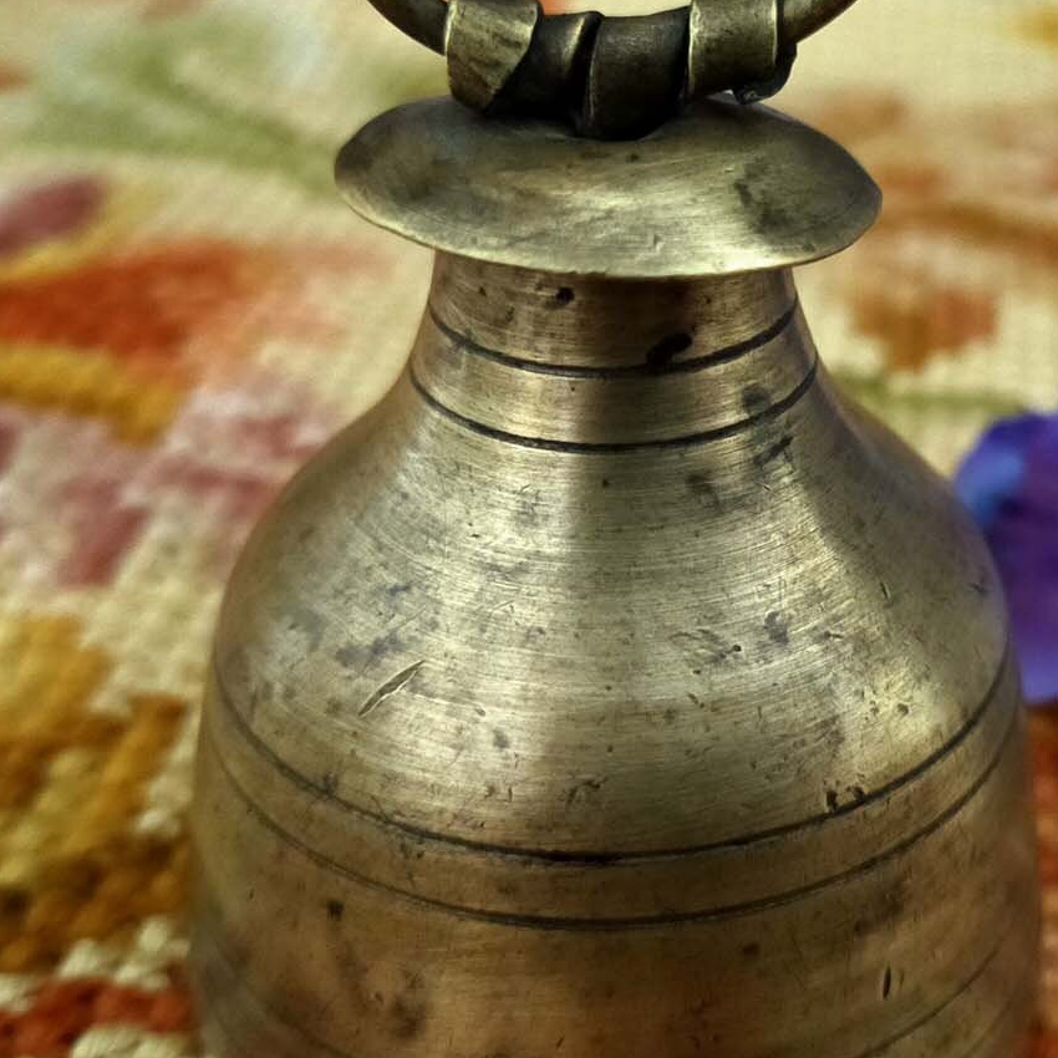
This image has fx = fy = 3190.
depth of the antique bell near (615, 627): 16cm
farther from viewpoint the bell dome top near (608, 192) vs the surface at (365, 331): The surface at (365, 331)
farther from lens, the surface at (945, 176) or the bell handle ring near (588, 40): The surface at (945, 176)
